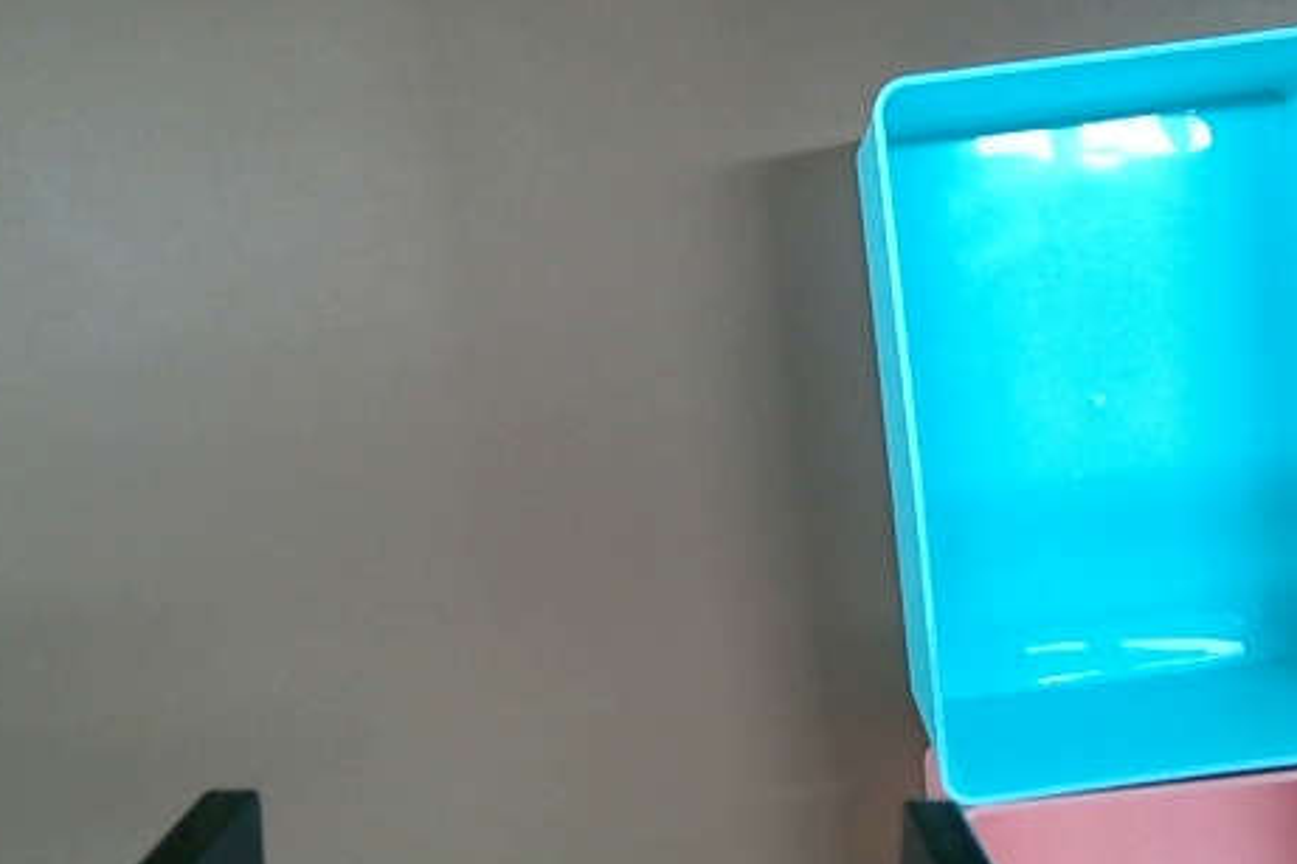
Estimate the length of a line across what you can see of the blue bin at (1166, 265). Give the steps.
Physical size: about 32.3 cm
Edge pixels: (1145, 48), (1220, 773)
Size in pixels = sqrt((1220 - 1145)^2 + (773 - 48)^2) = 729 px
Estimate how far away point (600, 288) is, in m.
0.562
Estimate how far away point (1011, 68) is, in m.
0.456
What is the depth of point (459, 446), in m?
0.569
